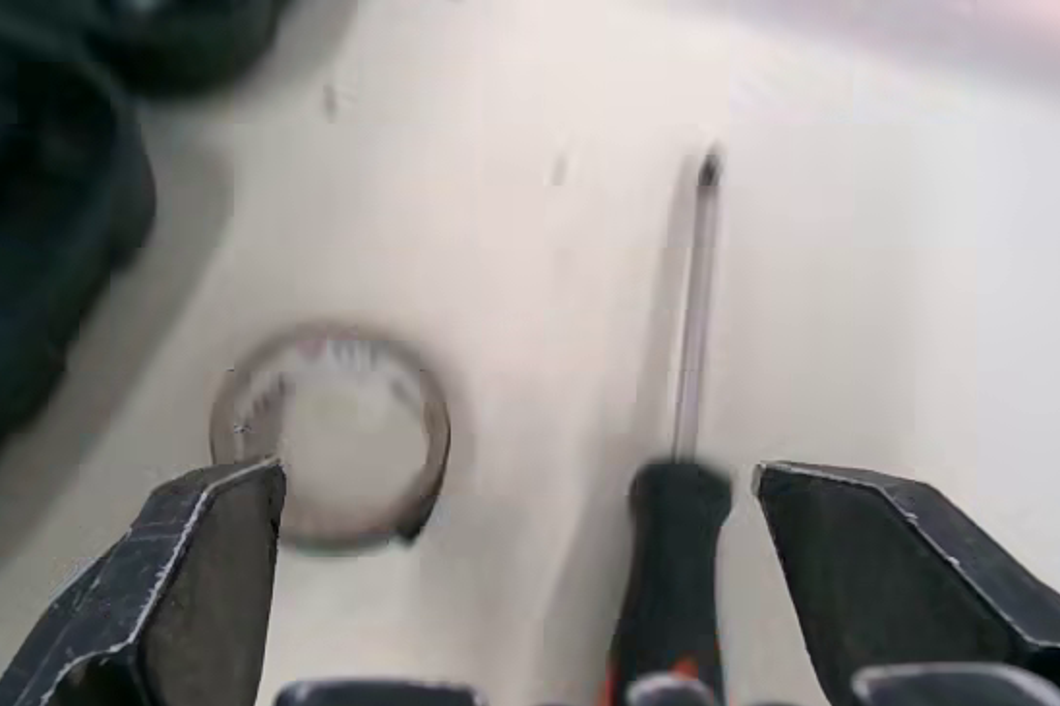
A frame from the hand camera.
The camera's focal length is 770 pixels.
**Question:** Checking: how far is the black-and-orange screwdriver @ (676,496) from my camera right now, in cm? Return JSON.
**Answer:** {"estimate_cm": 15.7}

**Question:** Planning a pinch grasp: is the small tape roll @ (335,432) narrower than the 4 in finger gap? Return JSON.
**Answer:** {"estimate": true}

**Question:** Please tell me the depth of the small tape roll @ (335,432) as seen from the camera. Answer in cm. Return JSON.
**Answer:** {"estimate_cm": 16.0}

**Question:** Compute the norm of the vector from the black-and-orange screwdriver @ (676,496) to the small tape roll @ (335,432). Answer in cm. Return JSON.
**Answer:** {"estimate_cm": 7.2}

